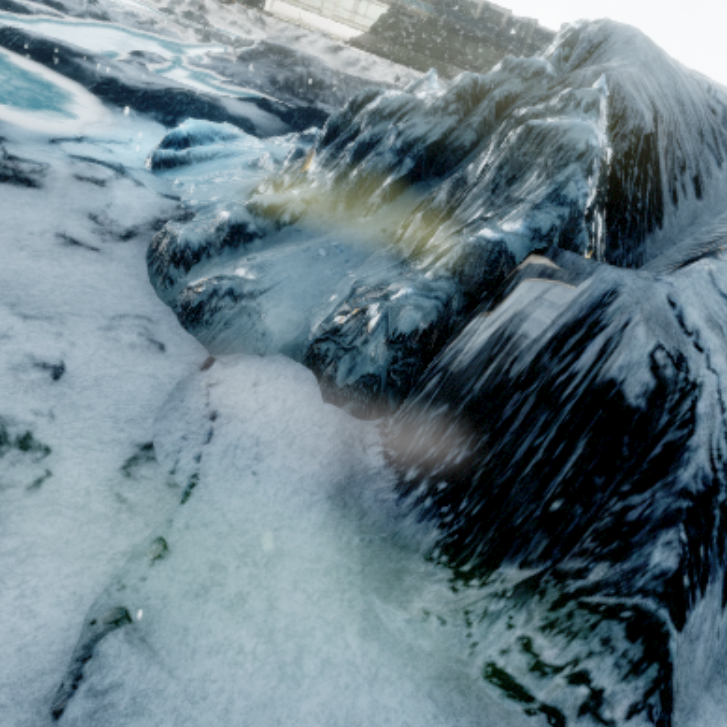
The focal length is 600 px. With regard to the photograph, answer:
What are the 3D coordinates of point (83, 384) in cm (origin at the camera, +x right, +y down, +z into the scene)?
(-290, 19, 614)

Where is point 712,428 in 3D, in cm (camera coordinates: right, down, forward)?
(213, 38, 380)

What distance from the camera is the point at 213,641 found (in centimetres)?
426

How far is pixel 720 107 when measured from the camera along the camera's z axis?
9406mm

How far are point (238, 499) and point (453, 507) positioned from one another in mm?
1892

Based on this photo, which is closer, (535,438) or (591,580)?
(591,580)

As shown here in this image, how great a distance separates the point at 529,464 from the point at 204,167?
9763mm

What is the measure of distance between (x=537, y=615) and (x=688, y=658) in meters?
0.85

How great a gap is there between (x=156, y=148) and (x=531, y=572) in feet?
37.4

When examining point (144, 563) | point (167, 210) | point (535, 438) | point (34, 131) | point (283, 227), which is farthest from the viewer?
point (34, 131)

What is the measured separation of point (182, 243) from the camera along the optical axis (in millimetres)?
7889

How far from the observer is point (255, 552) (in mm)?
4982

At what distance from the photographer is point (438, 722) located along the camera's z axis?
386cm

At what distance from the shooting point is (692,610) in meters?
3.73

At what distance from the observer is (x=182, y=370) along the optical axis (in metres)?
6.92

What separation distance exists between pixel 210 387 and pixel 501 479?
335 cm

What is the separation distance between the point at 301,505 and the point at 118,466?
1.69 m

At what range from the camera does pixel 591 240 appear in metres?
6.13

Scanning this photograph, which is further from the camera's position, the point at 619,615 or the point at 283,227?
the point at 283,227

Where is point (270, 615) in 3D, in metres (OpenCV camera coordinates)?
(-0.68, 1.78, 4.48)

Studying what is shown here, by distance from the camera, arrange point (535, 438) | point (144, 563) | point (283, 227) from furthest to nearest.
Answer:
1. point (283, 227)
2. point (144, 563)
3. point (535, 438)

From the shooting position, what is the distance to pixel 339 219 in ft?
26.3

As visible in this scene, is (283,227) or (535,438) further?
(283,227)
